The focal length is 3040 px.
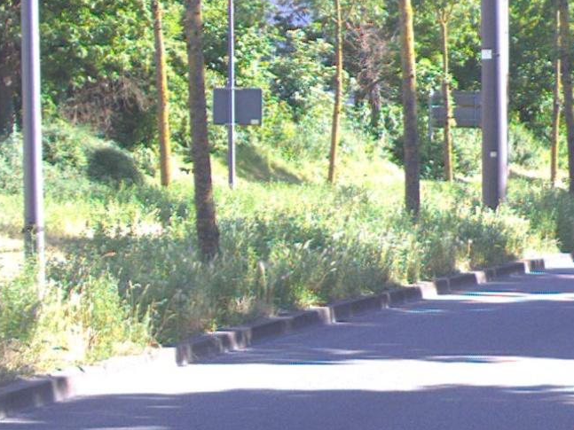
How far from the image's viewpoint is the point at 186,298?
69.9ft

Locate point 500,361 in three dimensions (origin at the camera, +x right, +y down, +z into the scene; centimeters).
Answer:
(149, 101, 2113)

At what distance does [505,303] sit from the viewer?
2855cm

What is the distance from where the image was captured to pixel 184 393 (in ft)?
60.5

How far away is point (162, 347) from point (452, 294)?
33.0ft

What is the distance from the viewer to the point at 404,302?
27.8m

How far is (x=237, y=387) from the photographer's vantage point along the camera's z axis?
752 inches

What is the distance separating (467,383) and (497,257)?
1428 cm

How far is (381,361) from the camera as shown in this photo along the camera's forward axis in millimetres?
20962

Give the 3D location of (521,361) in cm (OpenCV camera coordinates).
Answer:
(163, 102, 2116)

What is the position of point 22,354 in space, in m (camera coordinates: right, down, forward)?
(-1.55, 0.81, 17.93)

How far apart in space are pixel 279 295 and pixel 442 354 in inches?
105

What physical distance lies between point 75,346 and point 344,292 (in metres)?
7.17

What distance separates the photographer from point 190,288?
21318 mm

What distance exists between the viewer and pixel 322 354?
71.5 ft

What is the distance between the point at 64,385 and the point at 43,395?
0.46 m

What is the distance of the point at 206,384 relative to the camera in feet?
62.9
